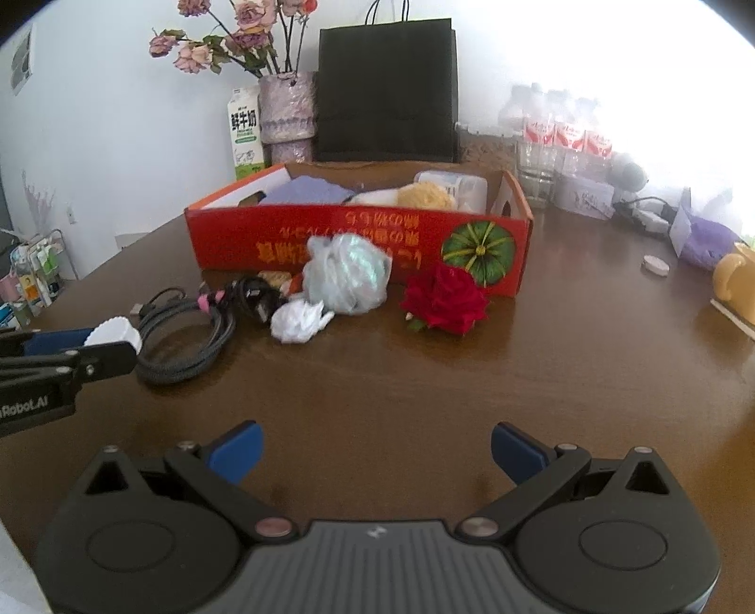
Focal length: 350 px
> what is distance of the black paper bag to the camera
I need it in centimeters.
Depth: 49.0 cm.
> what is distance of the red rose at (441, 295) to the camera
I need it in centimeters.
Depth: 23.5 cm.
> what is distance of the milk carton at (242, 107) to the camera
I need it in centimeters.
Depth: 58.8 cm.
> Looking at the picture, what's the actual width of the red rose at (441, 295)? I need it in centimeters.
5.8 cm, roughly.
